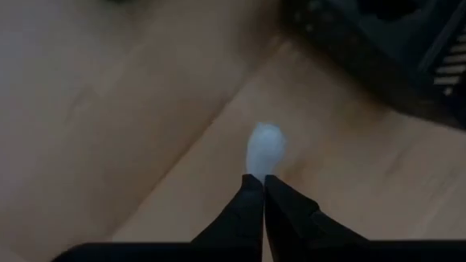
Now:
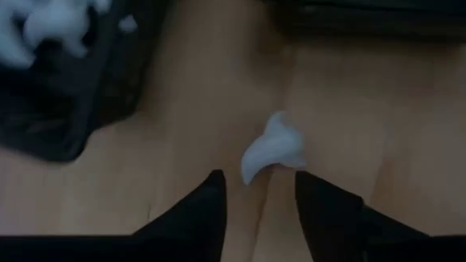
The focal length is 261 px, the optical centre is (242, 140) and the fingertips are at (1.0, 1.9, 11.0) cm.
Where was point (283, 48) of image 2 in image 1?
[273, 36]
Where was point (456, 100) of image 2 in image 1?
[367, 143]
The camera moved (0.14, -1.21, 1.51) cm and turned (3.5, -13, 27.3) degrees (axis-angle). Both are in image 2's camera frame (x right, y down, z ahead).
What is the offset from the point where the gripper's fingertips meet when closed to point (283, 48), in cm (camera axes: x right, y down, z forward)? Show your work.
In image 1: (273, 36)
Lens distortion: small
With the camera's turn undone = (273, 36) rotated by (-3.5, 13, -27.3) degrees = (283, 34)
Shift in y = 34 - 48 = -14 px
Pixels from centre = 34 - 140 = -106 px
Depth = (focal length * move down - pixels from centre * move ahead) / shift = (261 * (-1.21) - (-106) * 1.51) / (-14) = (-315.81 - (-160.06)) / (-14) = -155.75 / (-14) = 11.1 cm
Right of the camera = (x - centre x) * depth / focal length = (283 - 242) * 11.1 / 261 = 1.7 cm
Down from the camera = (y - centre y) * depth / focal length = (48 - 140) * 11.1 / 261 = -3.9 cm
Offset = (right, down, depth) - fingertips = (1.7, -3.9, 11.1) - (1.0, 1.9, 11.0) = (0.7, -5.8, 0.1) cm
Between the fingers? no
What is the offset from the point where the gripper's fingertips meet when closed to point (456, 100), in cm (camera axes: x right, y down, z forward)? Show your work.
In image 1: (367, 143)
Lens distortion: small, but the point shifts too little to triangulate reliably
Depth ~ 11.5 cm
Right of the camera ~ 9.6 cm
Down from the camera ~ -1.8 cm
Offset = (right, down, depth) - fingertips = (9.6, -1.8, 11.5) - (1.0, 1.9, 11.0) = (8.6, -3.7, 0.5) cm
Between the fingers? no
